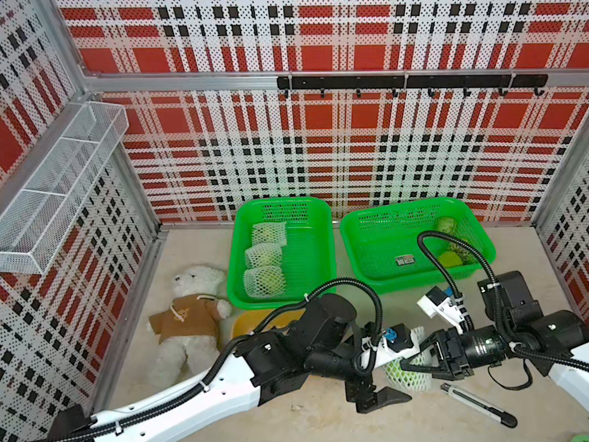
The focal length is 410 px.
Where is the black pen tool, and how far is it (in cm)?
(504, 417), 85.9 cm
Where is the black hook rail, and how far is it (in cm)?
(358, 82), 89.5 cm
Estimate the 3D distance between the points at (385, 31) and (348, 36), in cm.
7.9
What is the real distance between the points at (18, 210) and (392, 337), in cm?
65.0
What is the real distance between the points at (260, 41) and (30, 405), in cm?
85.0
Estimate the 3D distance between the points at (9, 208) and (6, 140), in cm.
15.2
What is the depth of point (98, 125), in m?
0.932
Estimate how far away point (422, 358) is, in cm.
64.3
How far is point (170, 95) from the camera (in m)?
0.954
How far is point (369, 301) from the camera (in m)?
0.561
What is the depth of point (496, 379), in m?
0.616
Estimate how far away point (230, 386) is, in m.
0.490
